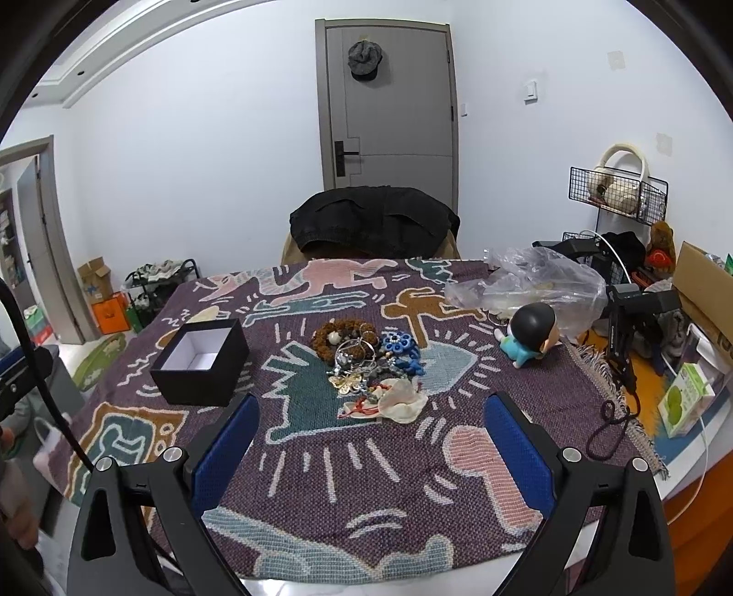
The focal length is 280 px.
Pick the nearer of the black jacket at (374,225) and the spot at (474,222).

Should be the black jacket at (374,225).

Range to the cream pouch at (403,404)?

Somewhere near 28.2 centimeters.

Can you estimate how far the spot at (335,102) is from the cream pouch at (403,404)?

Looks like 176.6 centimeters.

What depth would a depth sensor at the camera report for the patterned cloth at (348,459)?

About 24.6 centimeters.

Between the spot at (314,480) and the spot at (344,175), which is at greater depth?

Probably the spot at (344,175).

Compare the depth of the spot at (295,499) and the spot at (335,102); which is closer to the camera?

Closer: the spot at (295,499)

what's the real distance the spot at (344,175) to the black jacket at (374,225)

Close to 104.5 centimeters.

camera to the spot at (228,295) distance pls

About 57.6 centimeters from the camera.

